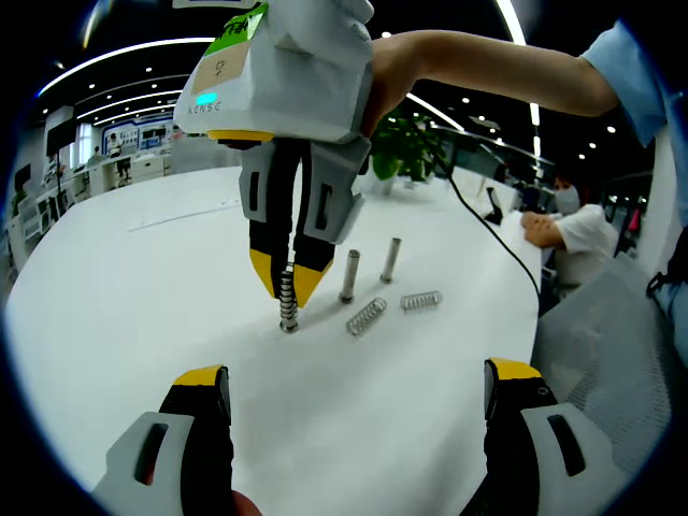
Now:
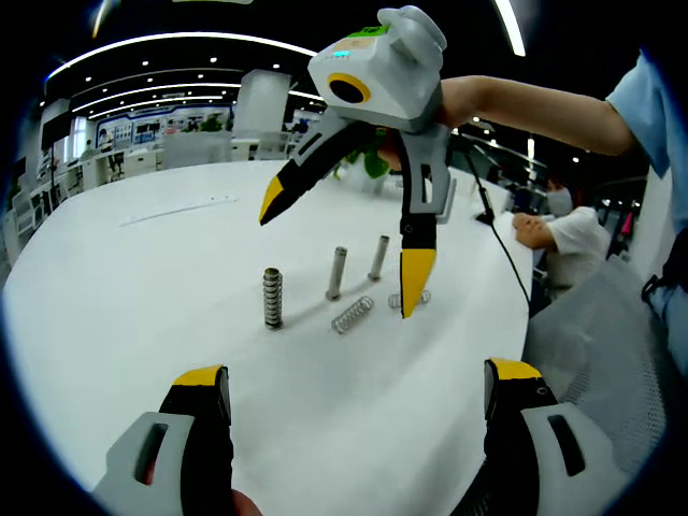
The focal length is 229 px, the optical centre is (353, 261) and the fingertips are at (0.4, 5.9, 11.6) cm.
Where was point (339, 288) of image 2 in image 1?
[352, 290]
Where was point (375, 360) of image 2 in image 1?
[388, 361]
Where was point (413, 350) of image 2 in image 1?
[424, 351]
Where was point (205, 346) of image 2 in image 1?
[217, 349]
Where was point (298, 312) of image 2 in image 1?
[312, 315]
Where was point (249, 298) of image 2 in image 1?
[263, 302]
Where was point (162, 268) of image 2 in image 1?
[173, 273]
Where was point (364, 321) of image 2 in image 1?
[377, 323]
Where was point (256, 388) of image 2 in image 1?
[267, 389]
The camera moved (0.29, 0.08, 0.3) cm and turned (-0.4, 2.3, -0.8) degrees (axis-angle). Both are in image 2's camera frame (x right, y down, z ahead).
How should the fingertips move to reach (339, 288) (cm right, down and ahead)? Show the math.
In image 1: (352, 290)
Lens distortion: small
With the camera's turn undone = (352, 290) rotated by (0.4, -2.3, 0.8) degrees = (342, 288)
Shift in x = 342 - 339 = 3 px, too small to triangulate
Depth by eye ~ 24.3 cm
Right of the camera = (x - centre x) * depth / focal length = (339 - 353) * 24.3 / 229 = -1.5 cm
Down from the camera = (y - centre y) * depth / focal length = (288 - 261) * 24.3 / 229 = 2.9 cm
Offset = (right, down, depth) - fingertips = (-1.5, 2.9, 24.3) - (0.4, 5.9, 11.6) = (-1.9, -3.0, 12.7) cm
Between the fingers? no
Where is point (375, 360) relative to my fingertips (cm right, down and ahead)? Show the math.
In image 1: (388, 361)
Lens distortion: small
With the camera's turn undone = (388, 361) rotated by (0.4, -2.3, 0.8) degrees = (377, 359)
Shift in x = 377 - 375 = 2 px, too small to triangulate
Depth by eye ~ 18.5 cm
Right of the camera ~ 1.9 cm
Down from the camera ~ 8.6 cm
Offset = (right, down, depth) - fingertips = (1.9, 8.6, 18.5) - (0.4, 5.9, 11.6) = (1.5, 2.7, 6.9) cm
Between the fingers? no
